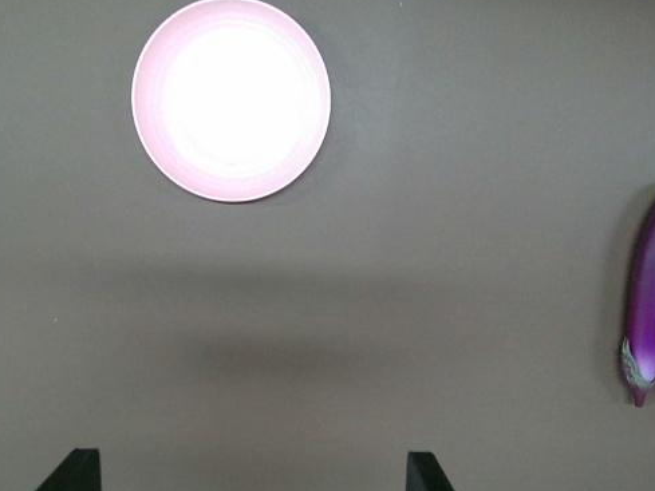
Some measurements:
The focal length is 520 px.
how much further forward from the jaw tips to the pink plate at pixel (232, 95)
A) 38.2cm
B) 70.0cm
A
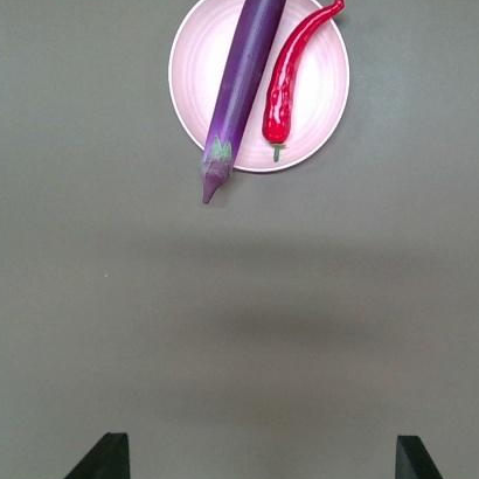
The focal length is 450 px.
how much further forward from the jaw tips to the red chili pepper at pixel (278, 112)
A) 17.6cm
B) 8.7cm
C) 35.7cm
C
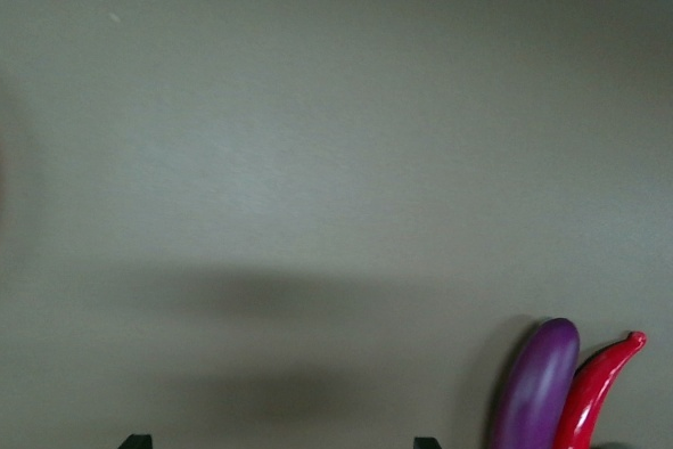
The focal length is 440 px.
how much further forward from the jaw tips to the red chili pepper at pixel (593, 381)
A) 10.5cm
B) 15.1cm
B
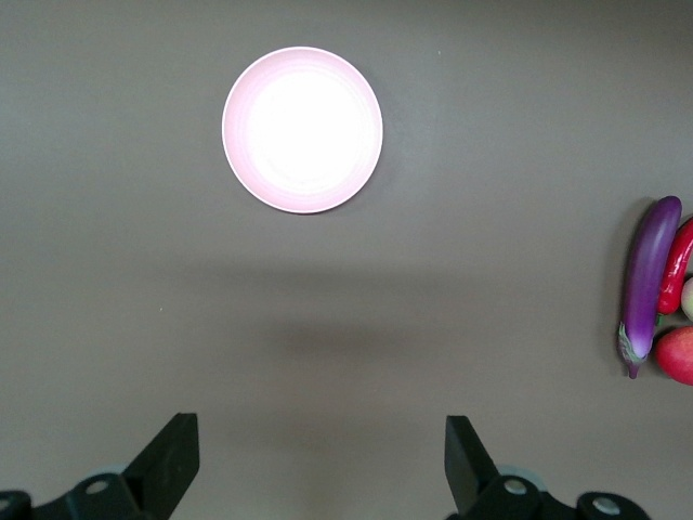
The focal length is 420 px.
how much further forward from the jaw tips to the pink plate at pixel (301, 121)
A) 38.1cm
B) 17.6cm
A
